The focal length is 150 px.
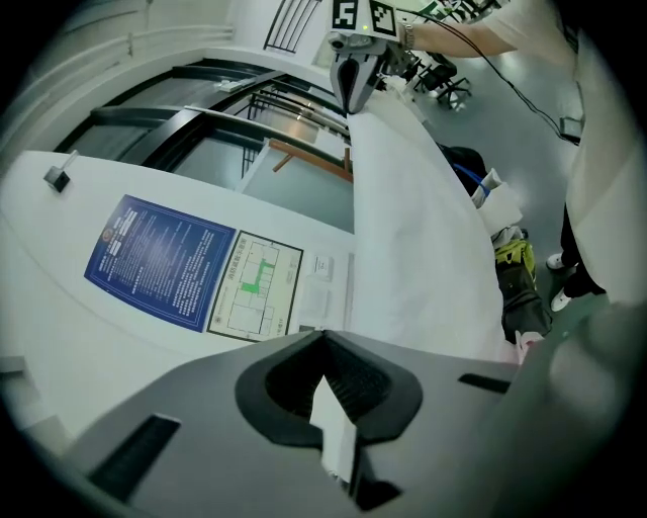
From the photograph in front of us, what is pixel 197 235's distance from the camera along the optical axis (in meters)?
0.37

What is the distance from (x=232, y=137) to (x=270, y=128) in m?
0.37

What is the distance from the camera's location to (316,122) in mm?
1578

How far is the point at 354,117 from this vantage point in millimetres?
203

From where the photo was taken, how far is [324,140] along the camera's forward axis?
1.45m

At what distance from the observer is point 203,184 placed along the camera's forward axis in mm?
423

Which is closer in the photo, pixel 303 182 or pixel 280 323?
pixel 280 323

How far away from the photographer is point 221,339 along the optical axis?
322 mm

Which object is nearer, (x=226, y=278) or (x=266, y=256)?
(x=226, y=278)

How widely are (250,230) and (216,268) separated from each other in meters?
0.15

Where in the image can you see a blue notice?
(161, 262)

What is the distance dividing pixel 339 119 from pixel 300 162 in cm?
124.8

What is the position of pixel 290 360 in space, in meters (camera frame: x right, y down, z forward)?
(-0.016, 0.055, 0.070)

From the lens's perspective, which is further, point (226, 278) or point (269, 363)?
point (226, 278)

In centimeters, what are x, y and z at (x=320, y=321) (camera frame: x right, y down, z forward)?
(-0.2, 19.8, 44.4)

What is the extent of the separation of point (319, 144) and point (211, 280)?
1632mm

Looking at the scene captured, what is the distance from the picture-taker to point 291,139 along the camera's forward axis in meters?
1.10

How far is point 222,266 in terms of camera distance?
0.38 m
